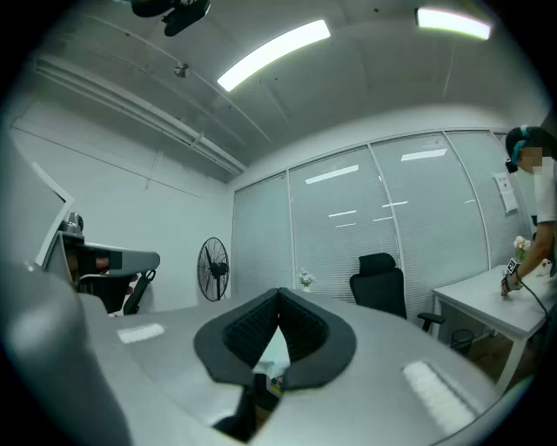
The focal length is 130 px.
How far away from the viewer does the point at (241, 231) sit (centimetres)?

approximately 204.1 cm

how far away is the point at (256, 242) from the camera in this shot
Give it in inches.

approximately 72.3 in

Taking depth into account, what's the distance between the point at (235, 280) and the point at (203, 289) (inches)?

approximately 20.4 in

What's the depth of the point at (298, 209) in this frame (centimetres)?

approximately 159.0 cm

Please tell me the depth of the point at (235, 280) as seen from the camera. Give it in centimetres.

approximately 191.0 cm

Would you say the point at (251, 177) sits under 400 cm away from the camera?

yes

